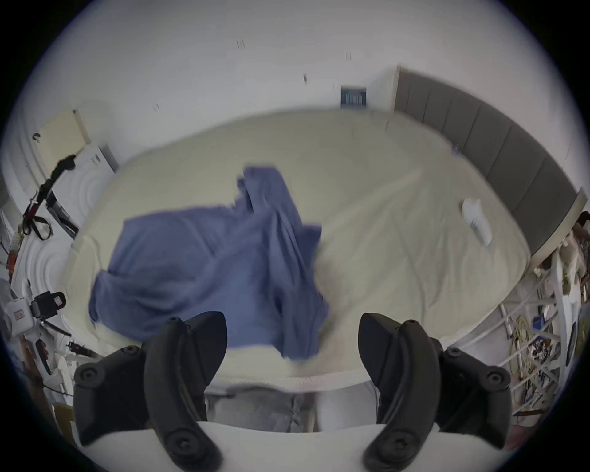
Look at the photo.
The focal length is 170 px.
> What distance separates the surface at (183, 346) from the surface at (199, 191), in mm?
483 millimetres
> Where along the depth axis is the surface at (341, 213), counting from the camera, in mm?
349 millimetres
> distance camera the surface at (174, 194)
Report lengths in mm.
453 millimetres
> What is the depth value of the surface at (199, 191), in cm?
44.0 centimetres
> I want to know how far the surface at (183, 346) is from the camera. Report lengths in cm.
5.0 centimetres
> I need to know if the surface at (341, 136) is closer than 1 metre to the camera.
Yes
